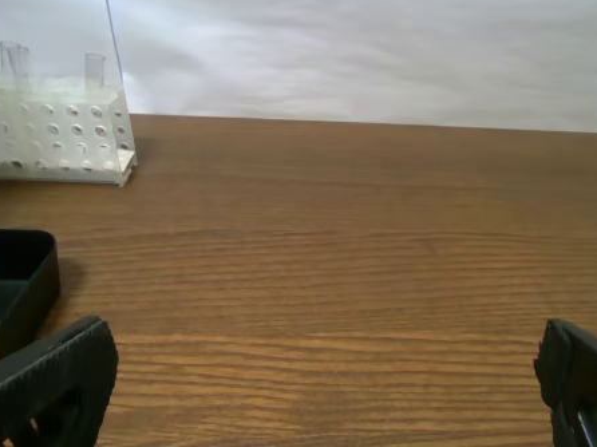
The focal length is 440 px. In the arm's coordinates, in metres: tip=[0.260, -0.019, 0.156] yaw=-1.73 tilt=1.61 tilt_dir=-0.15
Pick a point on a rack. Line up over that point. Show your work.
Rack: at (26, 134)
Where the gripper would land: below the picture
Gap right in the picture ≈ -0.300 m
Gap up in the picture ≈ 0.298 m
Picture right, in the arm's axes = (cos(yaw), sin(yaw)) = (cos(-1.73), sin(-1.73)) = (-0.159, -0.987)
Picture up, in the arm's axes = (-sin(yaw), cos(yaw)) = (0.987, -0.159)
Move = gap right · picture right + gap up · picture up = -0.300 · (-0.159, -0.987) + 0.298 · (0.987, -0.159) = (0.342, 0.249) m
New position = tip + move = (0.260, -0.019) + (0.342, 0.249) = (0.602, 0.230) m
Length of the move = √(0.342² + 0.249²) = 0.423 m
Lined up before moving (within 0.02 m)? 0.423 ≥ 0.02, so no
